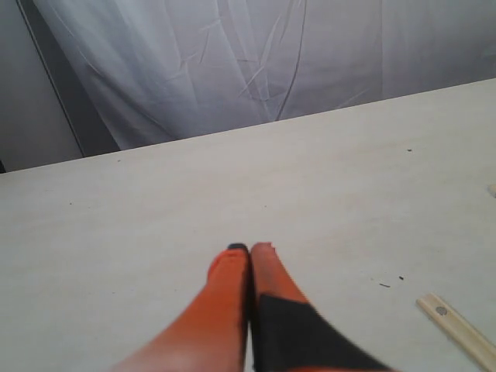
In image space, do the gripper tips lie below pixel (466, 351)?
No.
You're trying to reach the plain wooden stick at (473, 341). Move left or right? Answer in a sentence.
For the plain wooden stick at (473, 341), it's right.
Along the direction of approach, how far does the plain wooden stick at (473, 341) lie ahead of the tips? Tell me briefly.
Approximately 4.7 inches.
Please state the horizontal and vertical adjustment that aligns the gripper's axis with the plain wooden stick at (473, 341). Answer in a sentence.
Move the gripper 6.4 inches to the right and 5.7 inches down.
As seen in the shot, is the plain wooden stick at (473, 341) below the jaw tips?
Yes.
